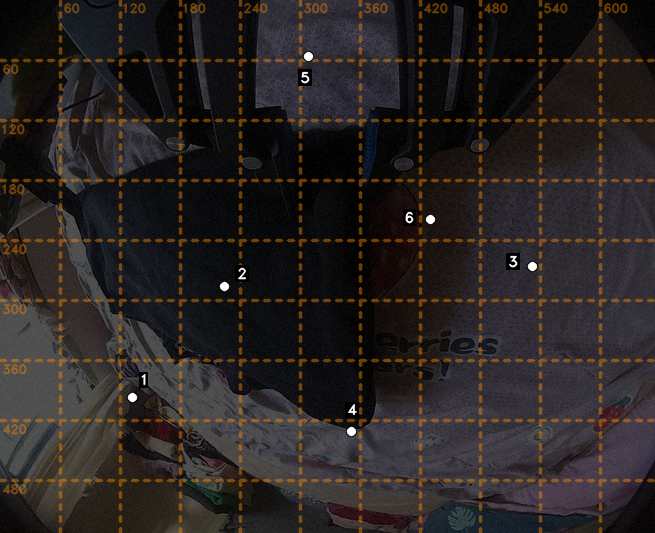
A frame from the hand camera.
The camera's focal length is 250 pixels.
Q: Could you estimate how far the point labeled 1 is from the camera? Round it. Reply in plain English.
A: It's about 49 inches away.
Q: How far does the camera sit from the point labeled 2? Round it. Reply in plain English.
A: Depth: 7 inches.
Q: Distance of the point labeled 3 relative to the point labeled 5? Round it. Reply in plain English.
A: I'd say 7 inches.
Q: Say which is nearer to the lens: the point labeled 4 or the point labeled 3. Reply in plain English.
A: That's the point labeled 3.
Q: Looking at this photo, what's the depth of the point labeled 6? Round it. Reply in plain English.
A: Maybe 5 inches.
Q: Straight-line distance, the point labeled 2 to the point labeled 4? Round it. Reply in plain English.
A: approx 10 inches
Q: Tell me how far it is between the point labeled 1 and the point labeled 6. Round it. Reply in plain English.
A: It's about 82 inches.
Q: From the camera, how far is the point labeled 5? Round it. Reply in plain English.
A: 4 inches, roughly.
